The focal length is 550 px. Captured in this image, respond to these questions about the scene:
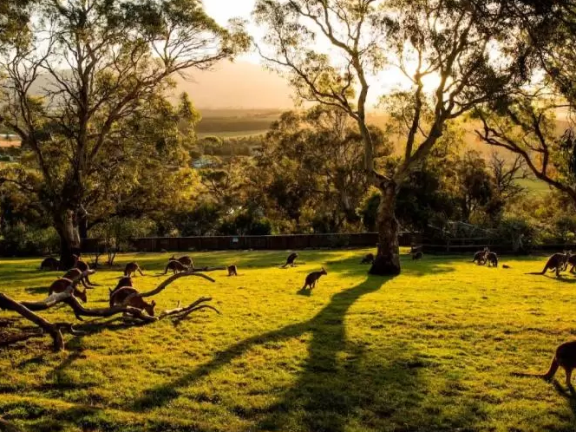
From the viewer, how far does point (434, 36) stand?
20723 mm

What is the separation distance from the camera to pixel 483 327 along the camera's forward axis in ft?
39.4

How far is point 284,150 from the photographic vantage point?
49.6m

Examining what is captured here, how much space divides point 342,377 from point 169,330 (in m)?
4.12

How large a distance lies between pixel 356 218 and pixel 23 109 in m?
30.1

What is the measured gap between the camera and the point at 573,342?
832cm

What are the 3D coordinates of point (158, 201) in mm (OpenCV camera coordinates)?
(-8329, -938, 35281)

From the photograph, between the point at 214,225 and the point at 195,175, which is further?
the point at 214,225

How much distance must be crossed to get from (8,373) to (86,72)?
19.8m

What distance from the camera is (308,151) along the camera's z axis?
4905cm

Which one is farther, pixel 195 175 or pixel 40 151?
pixel 195 175

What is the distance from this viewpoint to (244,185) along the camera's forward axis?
51.8m

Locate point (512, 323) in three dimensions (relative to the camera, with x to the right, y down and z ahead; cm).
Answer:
(495, 236, 1236)

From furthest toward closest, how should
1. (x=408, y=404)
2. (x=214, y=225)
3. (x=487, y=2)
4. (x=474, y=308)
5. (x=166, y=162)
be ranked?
(x=214, y=225) > (x=166, y=162) > (x=474, y=308) > (x=487, y=2) > (x=408, y=404)

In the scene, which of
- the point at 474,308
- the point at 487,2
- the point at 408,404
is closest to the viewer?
the point at 408,404

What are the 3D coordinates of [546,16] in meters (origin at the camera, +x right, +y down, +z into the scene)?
(5.03, -3.90, 10.62)

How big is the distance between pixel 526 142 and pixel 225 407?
2434cm

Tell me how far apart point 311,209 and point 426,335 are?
39.5m

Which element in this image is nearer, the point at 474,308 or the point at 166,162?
the point at 474,308

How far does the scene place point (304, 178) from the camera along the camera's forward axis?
162 feet

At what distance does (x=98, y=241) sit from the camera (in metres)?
36.0

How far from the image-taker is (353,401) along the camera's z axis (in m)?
7.56

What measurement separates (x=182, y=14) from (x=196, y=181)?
1325cm
